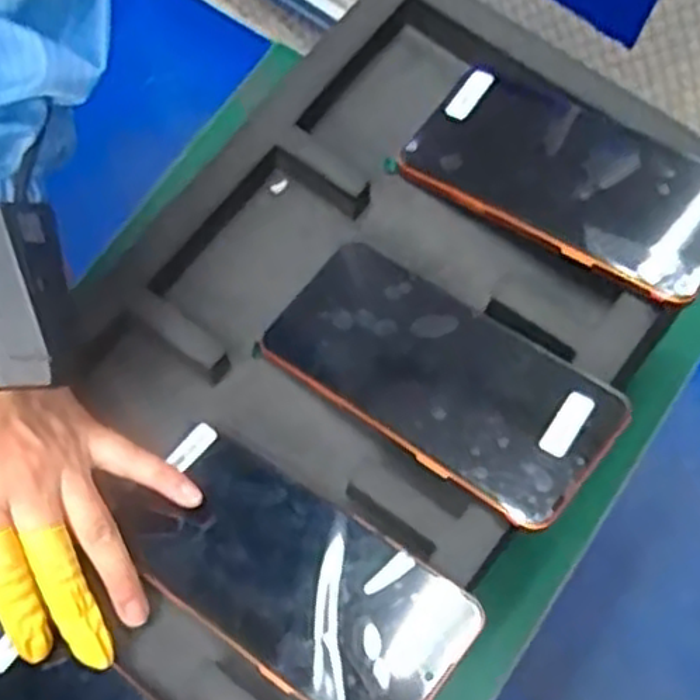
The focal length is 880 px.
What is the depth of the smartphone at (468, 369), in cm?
41.1
